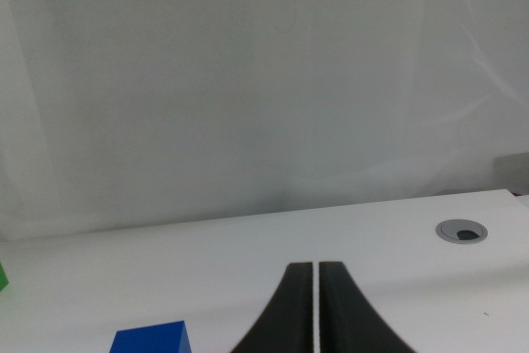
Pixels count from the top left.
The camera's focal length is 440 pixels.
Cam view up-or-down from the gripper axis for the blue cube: down
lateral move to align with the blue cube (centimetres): left by 13.0
